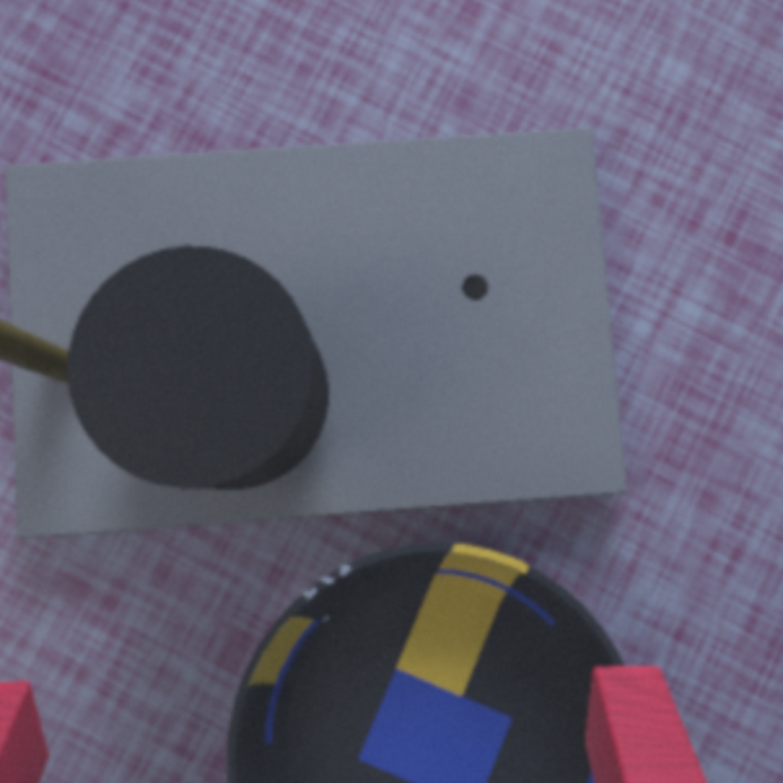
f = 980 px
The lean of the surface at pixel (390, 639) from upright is 90°.
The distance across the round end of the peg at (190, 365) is 4.1 cm.
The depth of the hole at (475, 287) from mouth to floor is 0.6 cm.
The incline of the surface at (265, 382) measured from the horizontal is 0°.
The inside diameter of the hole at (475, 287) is 0.6 cm.
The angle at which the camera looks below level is 84°.
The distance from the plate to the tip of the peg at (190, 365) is 4.8 cm.
